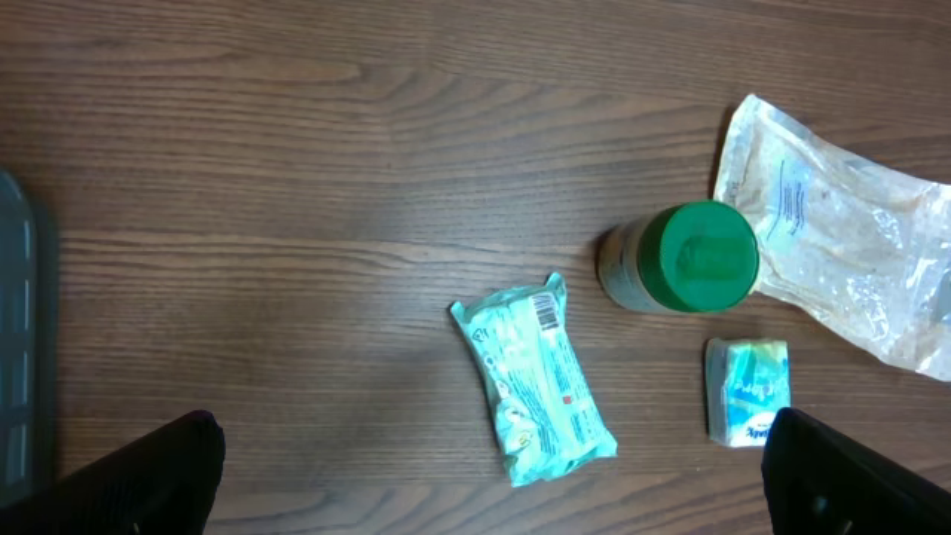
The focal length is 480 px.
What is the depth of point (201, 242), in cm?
30.5
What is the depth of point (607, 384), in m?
0.349
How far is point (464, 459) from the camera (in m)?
0.326
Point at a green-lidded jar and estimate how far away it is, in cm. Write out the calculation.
Position in the image: (678, 259)
Edges: (597, 262), (756, 253)
Span in the image = sqrt((756 - 597)**2 + (262 - 253)**2) = 159 px
Actual span ~ 9.7 cm
Distance from the camera = focal length * actual span / span in the image = 480 * 9.7 / 159 = 29.3 cm
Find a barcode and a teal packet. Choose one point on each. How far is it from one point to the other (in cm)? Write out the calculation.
Barcode: pixel (543, 299), depth ~ 32.2 cm
Teal packet: pixel (553, 436), depth ~ 31.0 cm
Difference in the image plane ~ 8.7 cm
Depth difference = 32.2 - 31.0 = 1.2 cm
Straight-line distance = sqrt(difference in the image plane**2 + depth difference**2) = sqrt(8.7**2 + 1.2**2) = 8.8 cm
